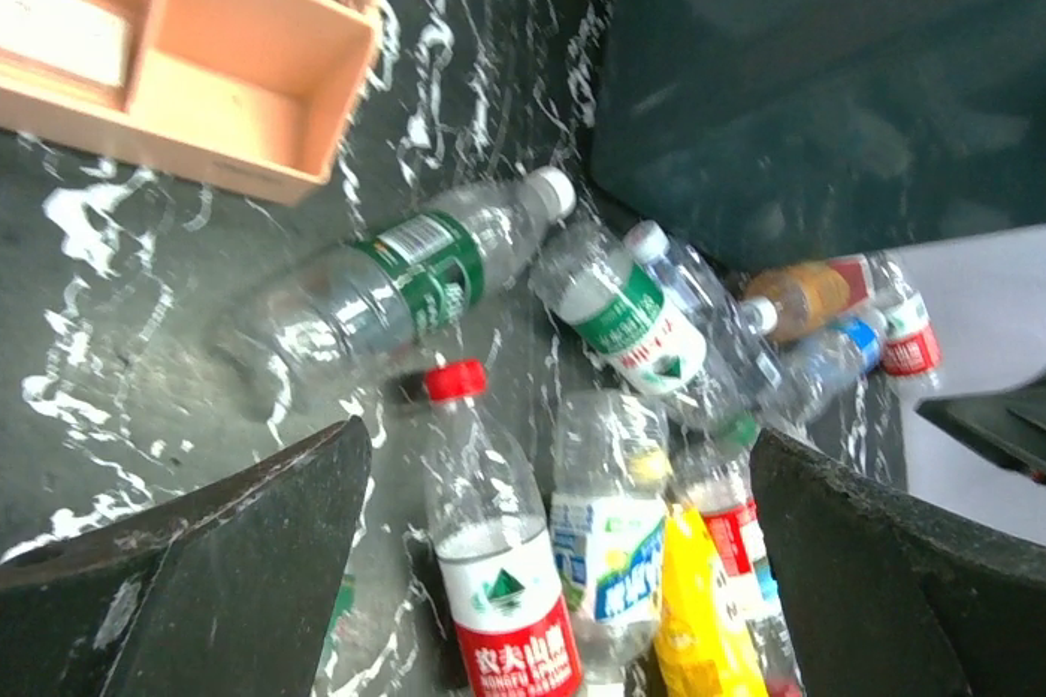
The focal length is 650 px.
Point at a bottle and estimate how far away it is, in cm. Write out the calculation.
Position in the image: (484, 509)
Edge pixels: (436, 547), (545, 521)
Size in the image = √((545 - 436)² + (547 - 521)²) = 112 px
Real size ≈ 5.9 cm
Depth = focal length · real size / size in the image = 650 · 5.9 / 112 = 34.2 cm
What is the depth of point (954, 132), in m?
0.35
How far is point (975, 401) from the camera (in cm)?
43.3
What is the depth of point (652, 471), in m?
0.40
